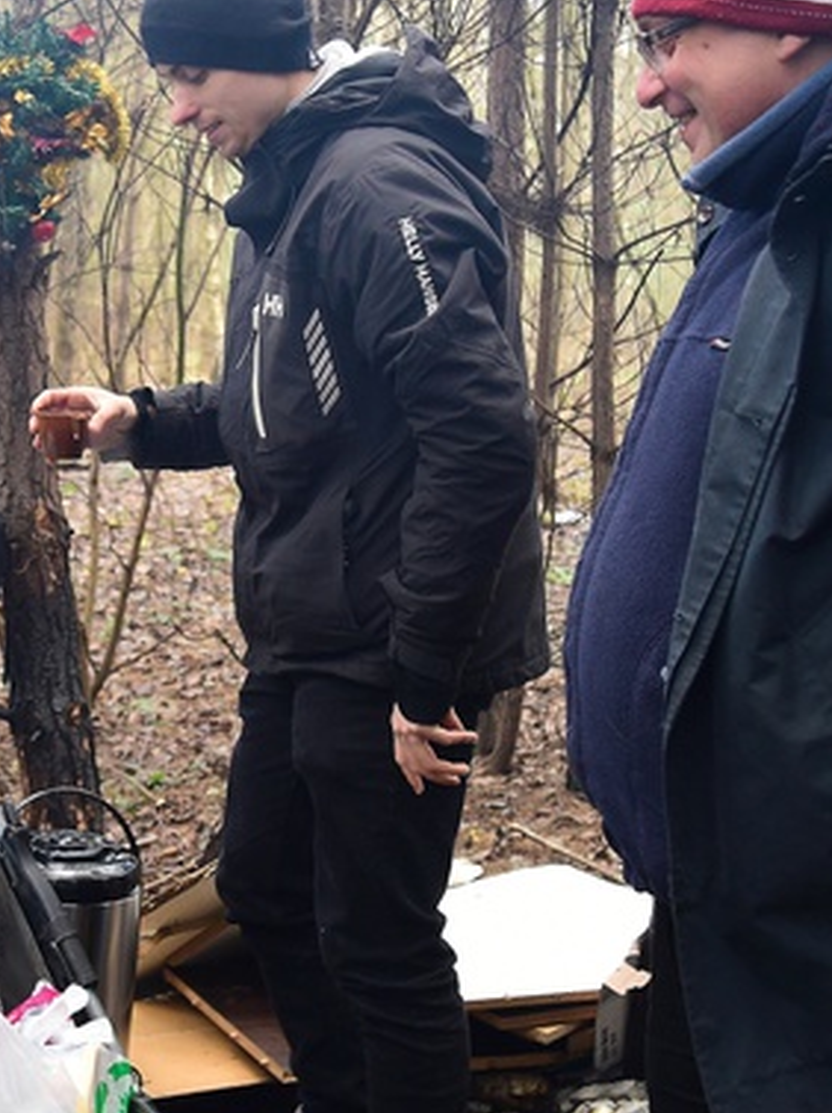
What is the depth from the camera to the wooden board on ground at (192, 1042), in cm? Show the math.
Edge pixels: (139, 998), (247, 1088)
Real span across the line of sight ≈ 31.1 cm
Span in the image = √((247 - 139)² + (1088 - 998)²) = 141 px
Focal length ≈ 1660 px
Distance = focal length · real span / span in the image = 1660 · 31.1 / 141 = 366.1 cm
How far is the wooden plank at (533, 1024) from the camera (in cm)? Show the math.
Edge pixels: (468, 1013), (598, 1001)
Real span across the line of sight ≈ 29.1 cm
Span in the image = √((598 - 468)² + (1013 - 1001)²) = 131 px
Distance = focal length · real span / span in the image = 1660 · 29.1 / 131 = 368.7 cm
